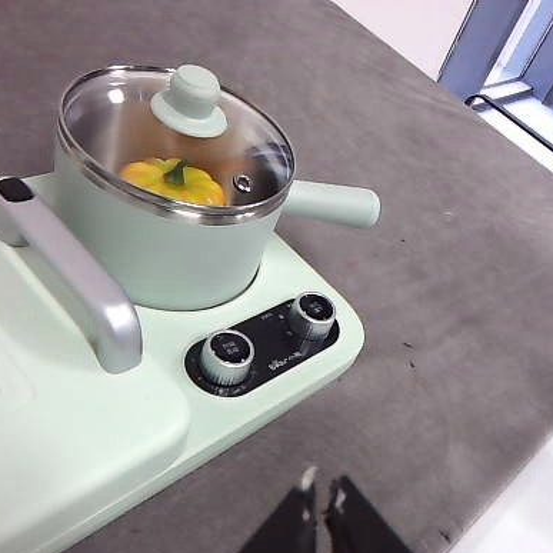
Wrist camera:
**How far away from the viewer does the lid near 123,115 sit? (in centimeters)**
Close to 43.7 cm.

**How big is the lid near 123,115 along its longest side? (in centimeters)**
About 15.6 cm.

